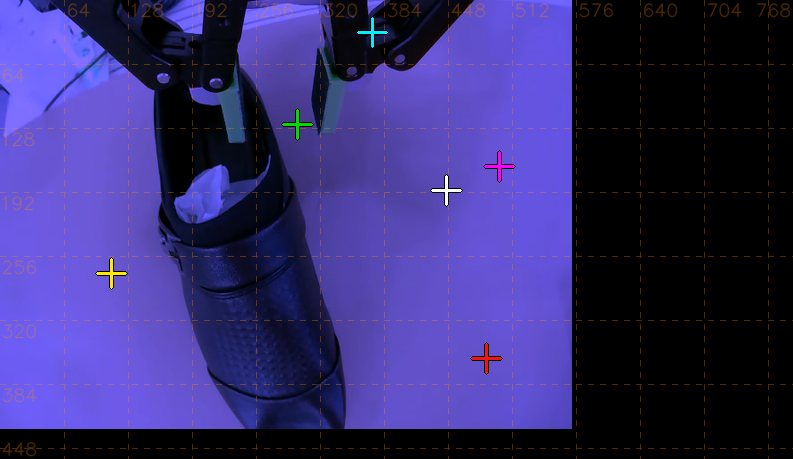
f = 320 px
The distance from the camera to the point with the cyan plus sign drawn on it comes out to 9.7 cm.
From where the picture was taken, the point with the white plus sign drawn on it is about 23.1 cm away.
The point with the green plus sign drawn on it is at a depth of 25.1 cm.
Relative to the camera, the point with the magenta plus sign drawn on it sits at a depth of 23.4 cm.
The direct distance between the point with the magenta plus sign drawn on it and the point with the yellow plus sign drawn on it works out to 33.2 cm.
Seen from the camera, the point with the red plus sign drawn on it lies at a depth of 19.6 cm.
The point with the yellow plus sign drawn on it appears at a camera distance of 22.7 cm.
